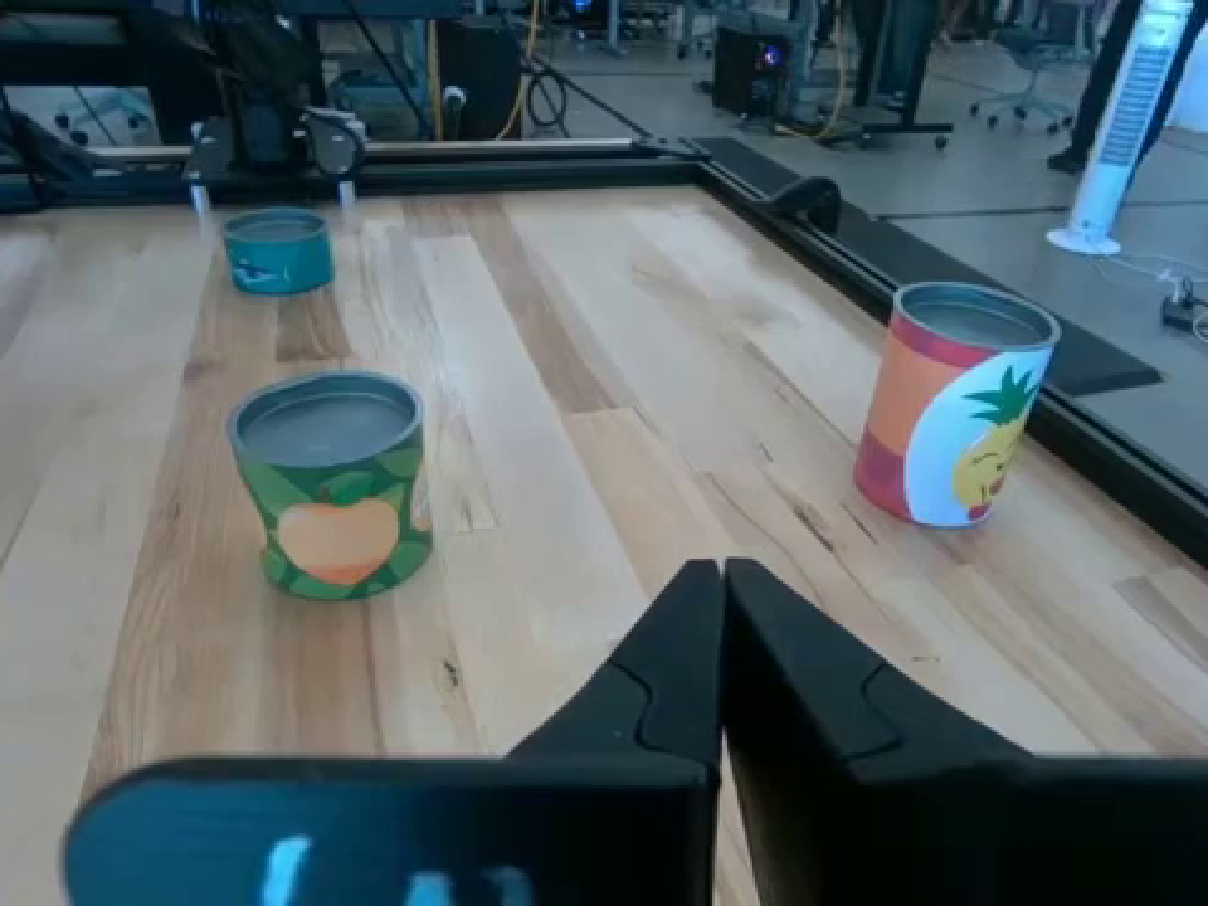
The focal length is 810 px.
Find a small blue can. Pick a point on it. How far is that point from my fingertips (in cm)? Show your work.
Where the fingertips would meet: at (712, 601), depth ≈ 10.9 cm
Small blue can: at (275, 240), depth ≈ 49.5 cm
Ahead = object depth − fingertip depth = 49.5 − 10.9 = 38.6 cm
Right of the fingertips ≈ -23.0 cm
Down from the fingertips ≈ -15.5 cm
Distance = √(ahead² + right² + down²) = √(38.6² + (-23.0)² + (-15.5)²) = 47.5 cm
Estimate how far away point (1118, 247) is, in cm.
348.9
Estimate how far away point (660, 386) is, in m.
0.438
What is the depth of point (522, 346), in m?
0.468
